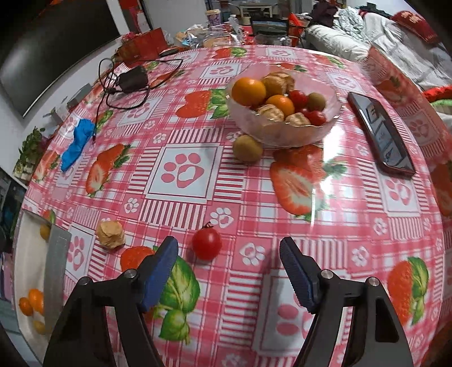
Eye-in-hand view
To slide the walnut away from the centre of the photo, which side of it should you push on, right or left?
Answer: right
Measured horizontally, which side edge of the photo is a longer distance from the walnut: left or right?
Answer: right
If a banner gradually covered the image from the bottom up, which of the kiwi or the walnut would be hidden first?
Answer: the walnut
